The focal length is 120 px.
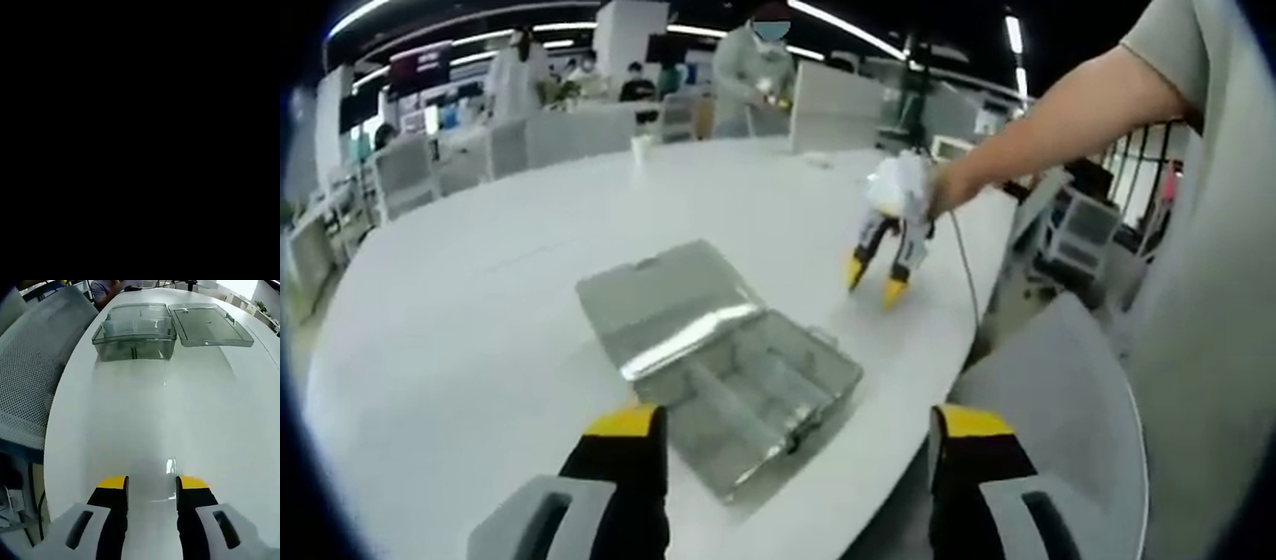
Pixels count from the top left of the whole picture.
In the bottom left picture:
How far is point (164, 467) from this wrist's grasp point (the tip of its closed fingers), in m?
0.01

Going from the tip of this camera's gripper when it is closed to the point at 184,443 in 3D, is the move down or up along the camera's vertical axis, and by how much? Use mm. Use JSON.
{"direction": "up", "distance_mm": 31}

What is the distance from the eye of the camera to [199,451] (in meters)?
0.12

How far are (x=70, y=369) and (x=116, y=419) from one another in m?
0.14

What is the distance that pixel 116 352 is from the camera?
0.515ft

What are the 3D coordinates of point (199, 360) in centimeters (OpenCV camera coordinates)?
(9.5, -9.7, 16.7)

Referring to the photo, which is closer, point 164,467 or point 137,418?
point 164,467

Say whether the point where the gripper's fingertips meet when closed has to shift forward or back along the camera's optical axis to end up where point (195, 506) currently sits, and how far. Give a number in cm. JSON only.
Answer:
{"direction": "back", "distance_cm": 7.0}

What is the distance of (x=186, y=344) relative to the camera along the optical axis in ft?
0.43

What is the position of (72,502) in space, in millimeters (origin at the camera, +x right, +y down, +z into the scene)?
(-88, 103, 113)

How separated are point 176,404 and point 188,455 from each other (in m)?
0.06

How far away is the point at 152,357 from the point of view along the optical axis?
16.8 centimetres

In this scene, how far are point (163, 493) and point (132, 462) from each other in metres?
0.05

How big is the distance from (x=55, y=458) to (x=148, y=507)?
0.13 m

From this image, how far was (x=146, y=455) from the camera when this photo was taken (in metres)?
0.13

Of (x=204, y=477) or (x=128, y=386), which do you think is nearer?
(x=204, y=477)

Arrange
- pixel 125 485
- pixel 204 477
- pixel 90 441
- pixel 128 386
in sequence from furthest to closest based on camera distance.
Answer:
pixel 128 386 > pixel 90 441 > pixel 204 477 > pixel 125 485

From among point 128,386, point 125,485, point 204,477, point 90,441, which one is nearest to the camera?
point 125,485

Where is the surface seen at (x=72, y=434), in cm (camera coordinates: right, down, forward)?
(-8.8, 1.8, 14.2)

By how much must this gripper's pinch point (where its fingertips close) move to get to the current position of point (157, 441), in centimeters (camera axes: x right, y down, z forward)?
(-0.1, -3.4, 0.6)

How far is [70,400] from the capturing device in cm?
15.9

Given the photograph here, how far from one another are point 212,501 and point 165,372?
0.16 m

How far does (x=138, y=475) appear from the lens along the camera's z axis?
0.398 ft

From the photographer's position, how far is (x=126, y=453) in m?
0.13

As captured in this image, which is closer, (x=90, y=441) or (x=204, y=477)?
(x=204, y=477)

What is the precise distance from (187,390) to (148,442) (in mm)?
84

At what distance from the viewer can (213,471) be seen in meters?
0.11
